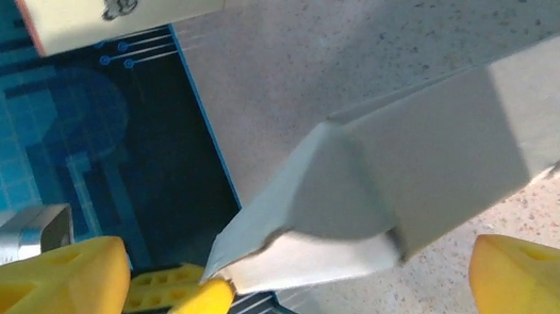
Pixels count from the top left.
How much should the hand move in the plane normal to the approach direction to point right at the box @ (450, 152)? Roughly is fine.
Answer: Lining up the fingers on the box @ (450, 152) means moving them 3 cm to the right and 2 cm up.
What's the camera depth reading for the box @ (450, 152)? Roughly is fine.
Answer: The estimated depth of the box @ (450, 152) from the camera is 9 cm.
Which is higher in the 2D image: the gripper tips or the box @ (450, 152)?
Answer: The box @ (450, 152) is higher in the 2D image.
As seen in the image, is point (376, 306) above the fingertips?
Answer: No.
